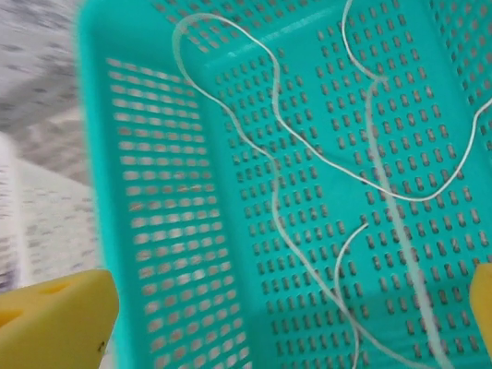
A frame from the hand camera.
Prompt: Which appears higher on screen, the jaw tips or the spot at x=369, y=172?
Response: The spot at x=369, y=172

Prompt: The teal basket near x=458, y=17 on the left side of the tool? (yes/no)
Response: No

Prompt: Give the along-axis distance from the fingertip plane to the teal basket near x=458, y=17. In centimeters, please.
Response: 15.9 cm

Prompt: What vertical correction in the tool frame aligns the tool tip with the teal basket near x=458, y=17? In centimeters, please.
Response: 5.1 cm up

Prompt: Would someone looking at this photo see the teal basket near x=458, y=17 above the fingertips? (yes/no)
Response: Yes

